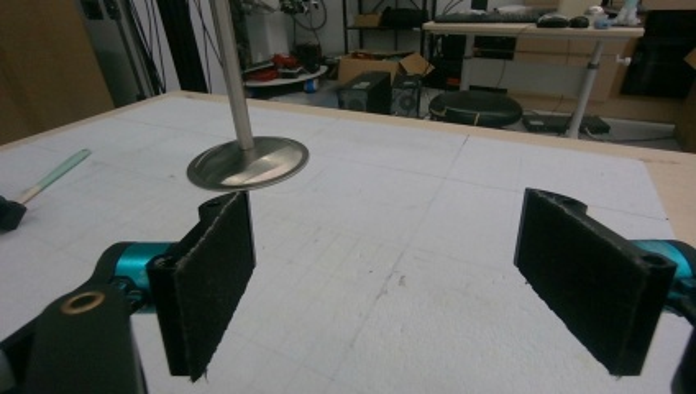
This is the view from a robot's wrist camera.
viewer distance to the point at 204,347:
0.073 meters.
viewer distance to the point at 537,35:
1.334 meters.
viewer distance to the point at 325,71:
3.194 meters.
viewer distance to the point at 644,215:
0.317 meters.
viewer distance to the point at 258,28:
3.326 meters.
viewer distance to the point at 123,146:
0.506 meters.
